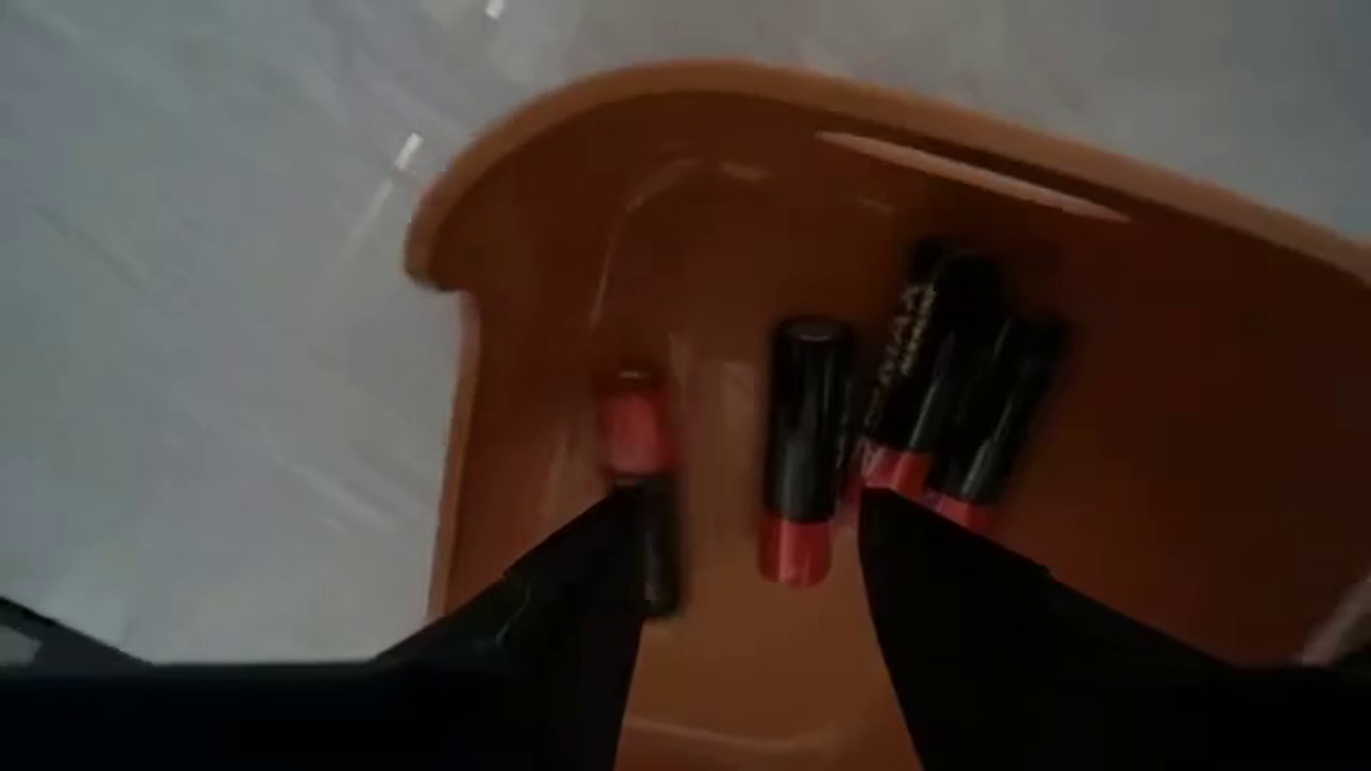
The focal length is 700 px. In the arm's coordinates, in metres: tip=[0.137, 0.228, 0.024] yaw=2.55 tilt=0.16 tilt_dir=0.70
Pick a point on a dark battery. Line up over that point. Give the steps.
Dark battery: pixel (810, 341)
Going straight down, the gripper lands at: (753, 420)
Offset right in the picture ≈ 0.009 m
Offset up in the picture ≈ 0.018 m
Picture right, in the arm's axes = (cos(yaw), sin(yaw)) = (cos(2.55), sin(2.55)) = (-0.830, 0.558)
Picture up, in the arm's axes = (-sin(yaw), cos(yaw)) = (-0.558, -0.830)
Move = offset right × picture right + offset up × picture up = 0.009 × (-0.830, 0.558) + 0.018 × (-0.558, -0.830) = (-0.018, -0.010) m
Target = tip + move = (0.137, 0.228) + (-0.018, -0.010) = (0.119, 0.218) m
Distance to move = √((-0.018)² + (-0.010)²) = 0.021 m
Already lined up (within 0.02 m)? 0.021 ≥ 0.02, so no
